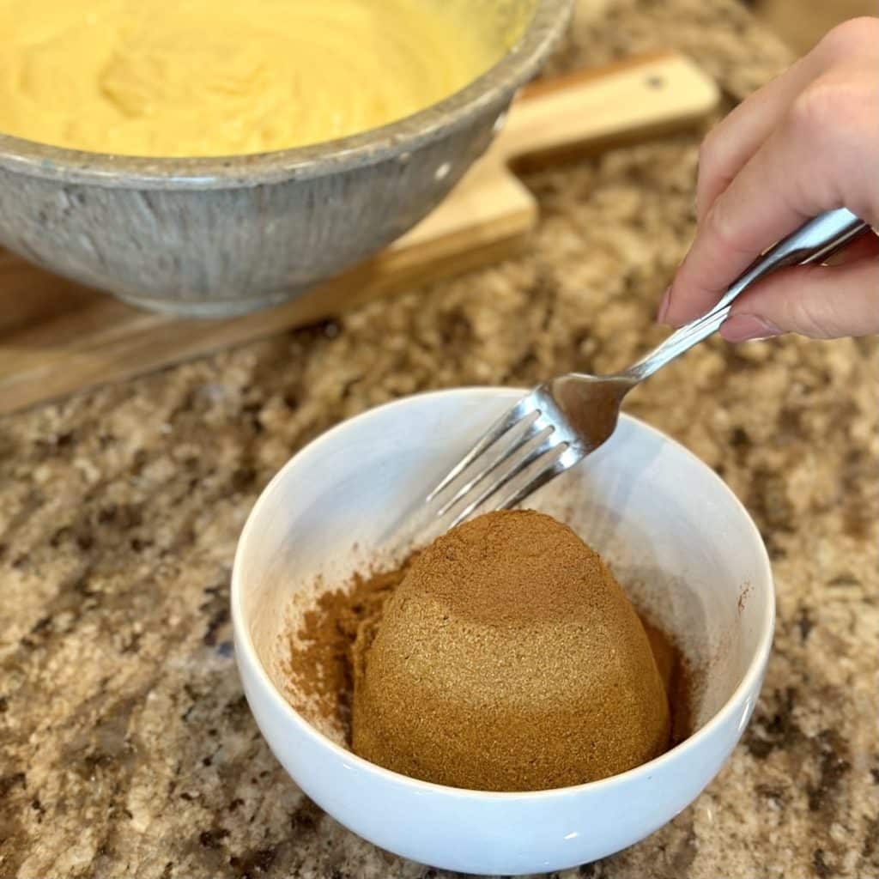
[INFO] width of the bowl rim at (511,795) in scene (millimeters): 133
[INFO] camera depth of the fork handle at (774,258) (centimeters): 43.1
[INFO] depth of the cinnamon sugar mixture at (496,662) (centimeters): 41.7
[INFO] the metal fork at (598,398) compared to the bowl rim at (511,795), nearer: bowl rim
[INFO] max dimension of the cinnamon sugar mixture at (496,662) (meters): 0.104
